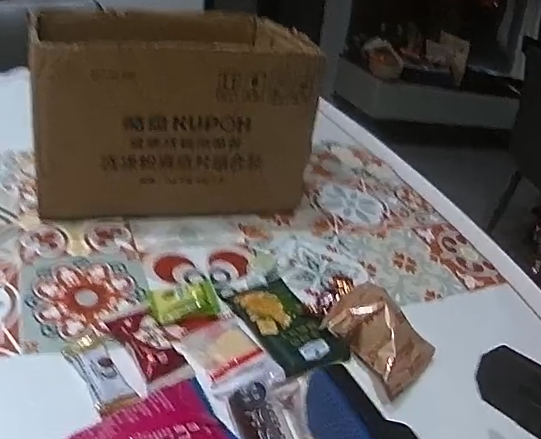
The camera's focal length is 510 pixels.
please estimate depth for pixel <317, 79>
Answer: 16.2 in
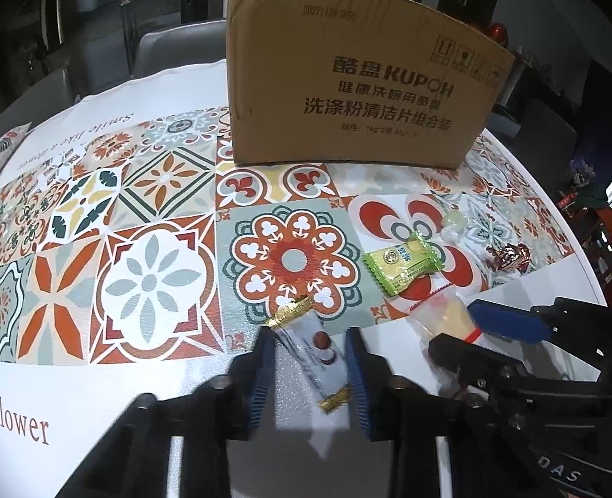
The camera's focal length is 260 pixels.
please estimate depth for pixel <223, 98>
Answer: 11.7 in
